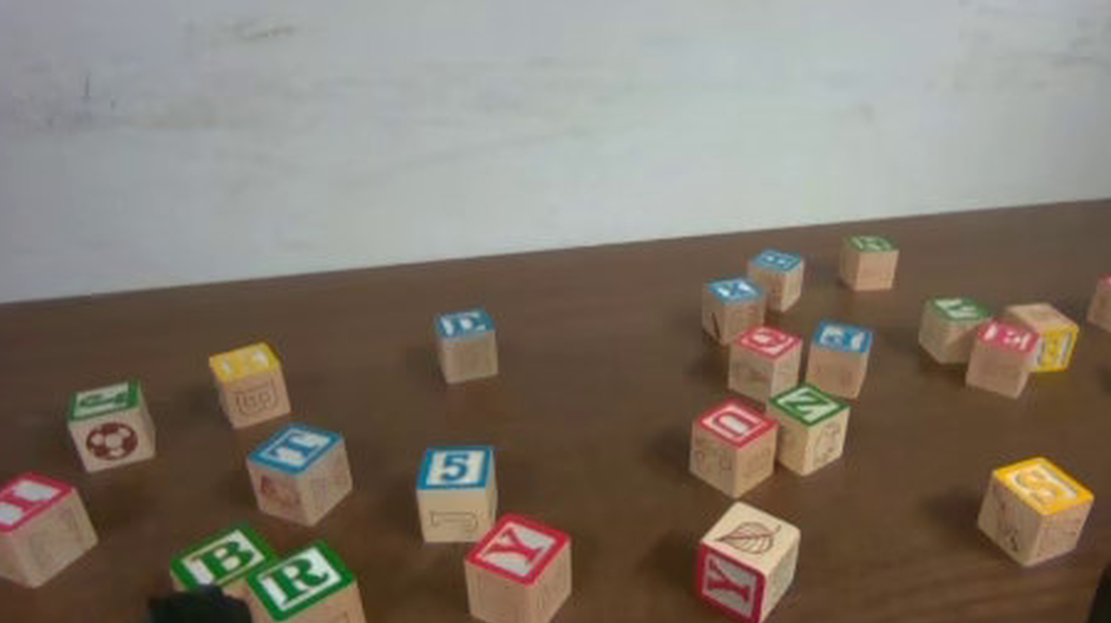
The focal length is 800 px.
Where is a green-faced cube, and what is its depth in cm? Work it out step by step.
Location: (109, 414)
Edge pixels: (101, 387), (120, 463)
Span in the image = √((120 − 101)² + (463 − 387)²) = 78 px
Real span ≈ 3.9 cm
Distance = focal length × real span ÷ span in the image = 800 × 3.9 ÷ 78 = 40.0 cm
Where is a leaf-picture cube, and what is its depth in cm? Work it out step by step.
Location: (750, 542)
Edge pixels: (722, 608), (768, 516)
Span in the image = √((768 − 722)² + (608 − 516)²) = 103 px
Real span ≈ 4.1 cm
Distance = focal length × real span ÷ span in the image = 800 × 4.1 ÷ 103 = 31.8 cm
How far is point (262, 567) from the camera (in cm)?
29.6
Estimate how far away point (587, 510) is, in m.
0.373
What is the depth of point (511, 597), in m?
0.299
